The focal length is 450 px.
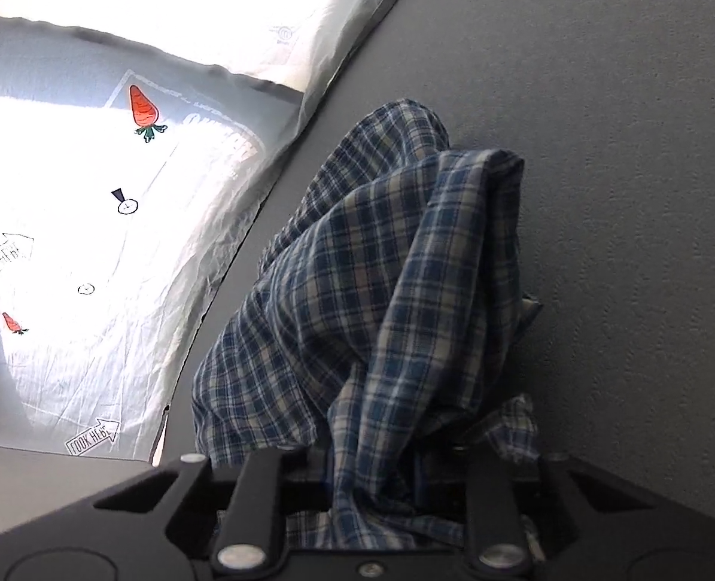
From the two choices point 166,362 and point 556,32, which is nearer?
point 556,32

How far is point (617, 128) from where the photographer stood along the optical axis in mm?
148

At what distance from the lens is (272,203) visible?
1.549ft

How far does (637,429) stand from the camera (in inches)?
4.71

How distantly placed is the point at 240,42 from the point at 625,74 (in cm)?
34.1

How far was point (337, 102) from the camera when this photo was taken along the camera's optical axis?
1.267 feet

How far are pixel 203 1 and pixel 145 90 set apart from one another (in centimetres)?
10.9

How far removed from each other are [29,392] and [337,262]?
90.6 cm

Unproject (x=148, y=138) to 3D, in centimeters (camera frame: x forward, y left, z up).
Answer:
(42.4, 22.6, 16.7)

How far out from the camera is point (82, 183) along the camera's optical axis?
1.442ft

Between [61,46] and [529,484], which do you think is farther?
[61,46]

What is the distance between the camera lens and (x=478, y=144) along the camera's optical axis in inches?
8.53

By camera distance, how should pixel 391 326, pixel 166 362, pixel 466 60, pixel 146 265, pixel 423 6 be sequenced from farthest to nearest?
pixel 166 362 > pixel 146 265 > pixel 423 6 > pixel 466 60 > pixel 391 326

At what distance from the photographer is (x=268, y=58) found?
383mm

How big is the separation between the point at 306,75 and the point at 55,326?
576mm

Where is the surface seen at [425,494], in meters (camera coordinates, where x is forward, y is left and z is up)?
(0.087, -0.014, -0.043)

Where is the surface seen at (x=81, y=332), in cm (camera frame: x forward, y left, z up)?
(65.2, 47.4, -6.4)

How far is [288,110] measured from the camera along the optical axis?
0.431 meters

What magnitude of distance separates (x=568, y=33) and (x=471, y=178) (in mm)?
148

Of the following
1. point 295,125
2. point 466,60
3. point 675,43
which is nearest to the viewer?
point 675,43

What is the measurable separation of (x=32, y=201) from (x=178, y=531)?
1.767 ft

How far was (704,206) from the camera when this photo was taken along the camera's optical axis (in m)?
0.114

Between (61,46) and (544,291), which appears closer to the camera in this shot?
(544,291)
